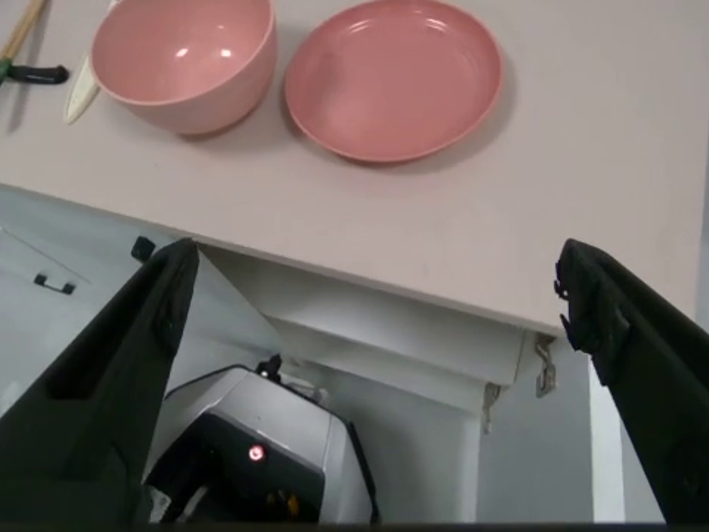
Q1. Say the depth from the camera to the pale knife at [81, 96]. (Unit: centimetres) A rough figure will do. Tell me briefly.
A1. Roughly 43 cm from the viewpoint.

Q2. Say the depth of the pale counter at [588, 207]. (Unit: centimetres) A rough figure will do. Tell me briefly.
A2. Roughly 32 cm from the viewpoint.

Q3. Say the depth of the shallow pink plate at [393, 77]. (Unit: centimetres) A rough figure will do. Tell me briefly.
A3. Roughly 39 cm from the viewpoint.

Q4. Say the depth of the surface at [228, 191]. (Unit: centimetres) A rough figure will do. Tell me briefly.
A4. Roughly 37 cm from the viewpoint.

